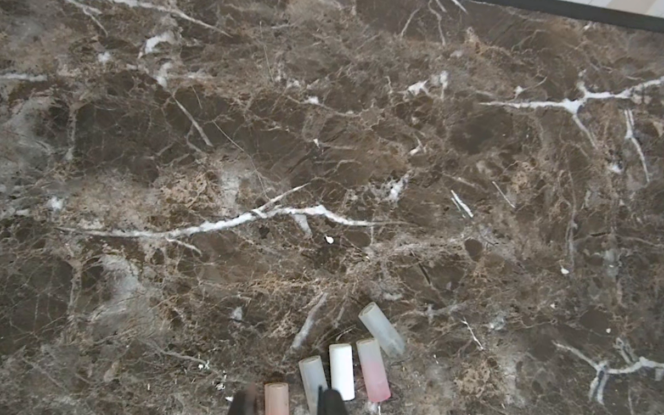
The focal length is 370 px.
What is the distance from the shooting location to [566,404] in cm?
31.3

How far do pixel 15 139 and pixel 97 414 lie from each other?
0.175 meters

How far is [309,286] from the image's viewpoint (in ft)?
0.870

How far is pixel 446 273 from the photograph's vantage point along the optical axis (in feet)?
0.994

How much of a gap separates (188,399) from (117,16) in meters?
0.261

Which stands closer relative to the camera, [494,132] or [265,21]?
[265,21]

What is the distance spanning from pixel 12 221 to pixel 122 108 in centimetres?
9.8

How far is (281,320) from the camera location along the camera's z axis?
0.833 feet

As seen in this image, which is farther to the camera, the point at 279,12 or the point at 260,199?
the point at 279,12

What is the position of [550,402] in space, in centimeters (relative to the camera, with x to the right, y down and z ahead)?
(16.4, 13.9, 30.9)

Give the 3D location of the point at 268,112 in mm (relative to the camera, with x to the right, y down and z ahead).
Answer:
(-51, -69, 281)

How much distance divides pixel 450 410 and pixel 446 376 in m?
0.022

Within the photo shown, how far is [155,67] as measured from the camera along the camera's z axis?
259 mm

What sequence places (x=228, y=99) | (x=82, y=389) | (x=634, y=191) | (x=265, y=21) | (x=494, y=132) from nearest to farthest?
(x=82, y=389) < (x=228, y=99) < (x=265, y=21) < (x=494, y=132) < (x=634, y=191)

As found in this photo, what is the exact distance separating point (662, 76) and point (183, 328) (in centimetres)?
52.3

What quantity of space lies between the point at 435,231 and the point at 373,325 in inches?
3.55

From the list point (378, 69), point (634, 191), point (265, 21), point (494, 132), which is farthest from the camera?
point (634, 191)

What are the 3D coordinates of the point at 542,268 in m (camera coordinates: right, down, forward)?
(0.171, 0.047, 0.332)

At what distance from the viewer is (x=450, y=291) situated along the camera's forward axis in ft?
0.986

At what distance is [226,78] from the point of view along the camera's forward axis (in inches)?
10.85

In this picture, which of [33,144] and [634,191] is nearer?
[33,144]

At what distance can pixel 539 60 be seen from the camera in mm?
382

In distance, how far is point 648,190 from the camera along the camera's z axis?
389 millimetres
